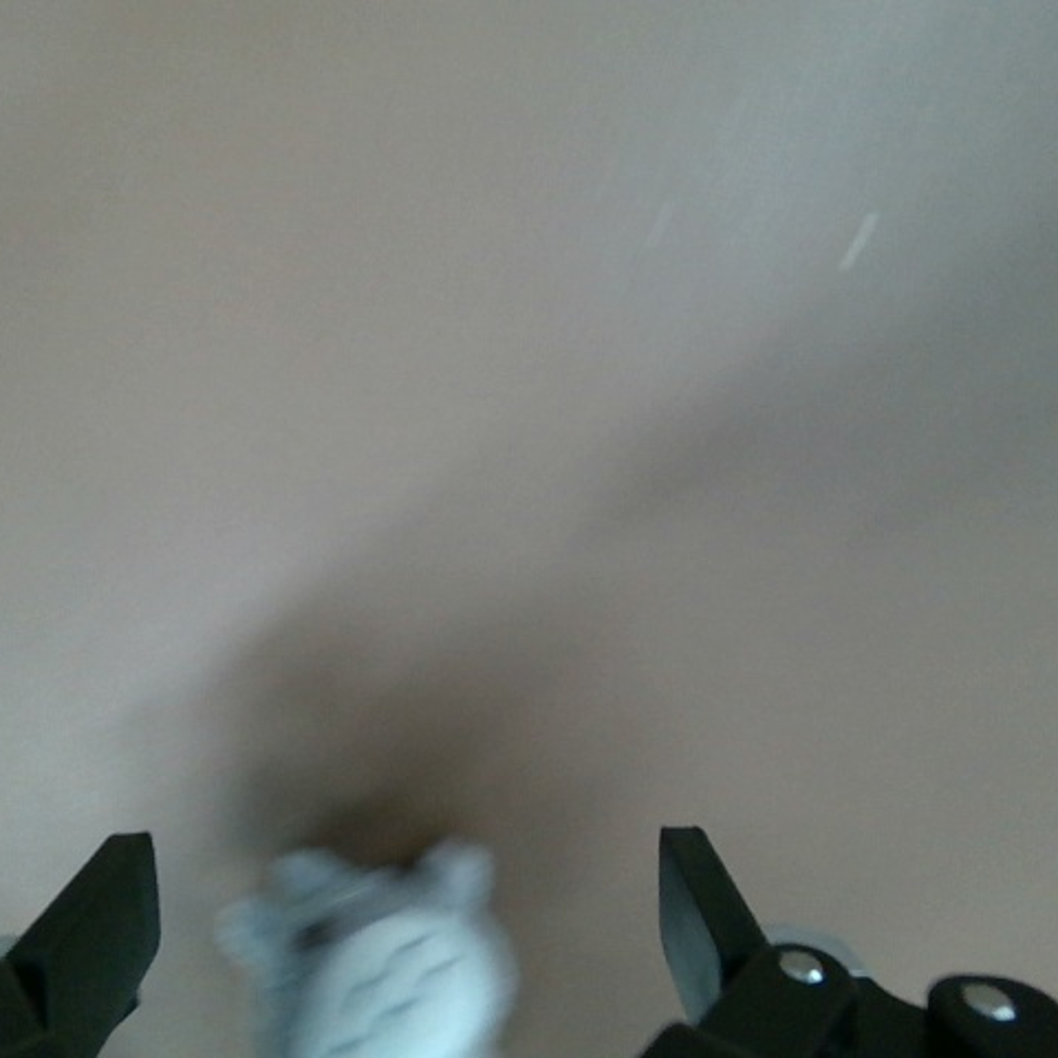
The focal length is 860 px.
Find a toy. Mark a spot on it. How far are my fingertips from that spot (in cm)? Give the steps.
Where the fingertips would meet: at (409, 842), depth ≈ 16.4 cm
Toy: at (375, 962), depth ≈ 26.6 cm
Ahead = object depth - fingertip depth = 26.6 - 16.4 = 10.2 cm
Right of the fingertips ≈ -1.7 cm
Down from the fingertips ≈ 7.5 cm
Straight-line distance = sqrt(ahead^2 + right^2 + down^2) = sqrt(10.2^2 + (-1.7)^2 + 7.5^2) = 12.8 cm
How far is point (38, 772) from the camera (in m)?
0.357
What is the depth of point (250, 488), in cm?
32.8
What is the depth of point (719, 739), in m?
0.320
